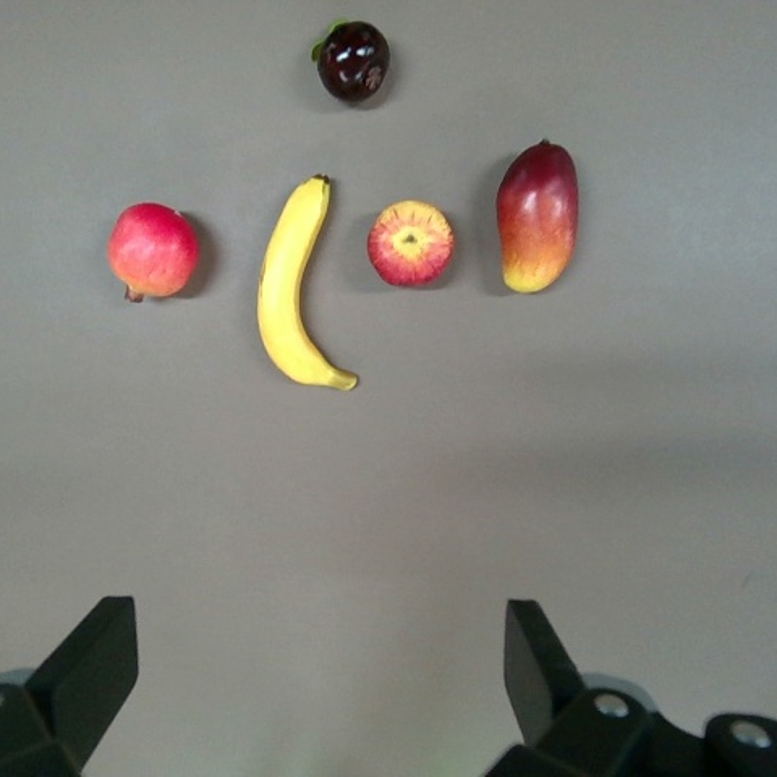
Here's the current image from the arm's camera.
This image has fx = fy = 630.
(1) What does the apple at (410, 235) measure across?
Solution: 7 cm.
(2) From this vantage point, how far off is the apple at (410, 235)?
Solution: 51 cm.
